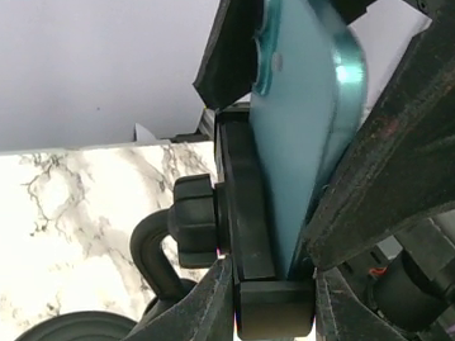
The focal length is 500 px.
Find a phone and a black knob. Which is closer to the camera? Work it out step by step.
Phone: pixel (308, 96), depth ≈ 11.8 cm
Black knob: pixel (192, 216), depth ≈ 15.4 cm
Depths: 11.8 < 15.4
Answer: phone
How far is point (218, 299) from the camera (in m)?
0.109
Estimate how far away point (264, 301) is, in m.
0.132
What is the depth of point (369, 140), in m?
0.105
